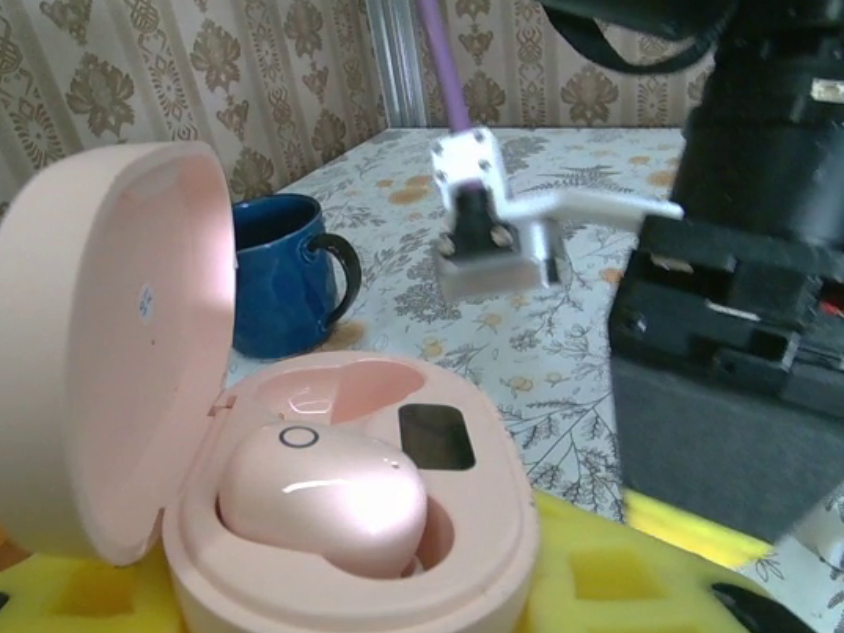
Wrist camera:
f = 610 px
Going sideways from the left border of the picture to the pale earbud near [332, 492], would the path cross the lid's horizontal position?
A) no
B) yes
B) yes

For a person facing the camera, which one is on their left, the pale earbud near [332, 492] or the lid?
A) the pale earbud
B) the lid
A) the pale earbud

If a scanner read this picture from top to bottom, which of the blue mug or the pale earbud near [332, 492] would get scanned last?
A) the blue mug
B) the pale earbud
B) the pale earbud

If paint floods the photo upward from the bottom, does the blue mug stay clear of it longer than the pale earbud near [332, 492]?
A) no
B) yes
B) yes

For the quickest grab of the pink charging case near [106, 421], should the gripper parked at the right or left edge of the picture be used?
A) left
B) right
A) left

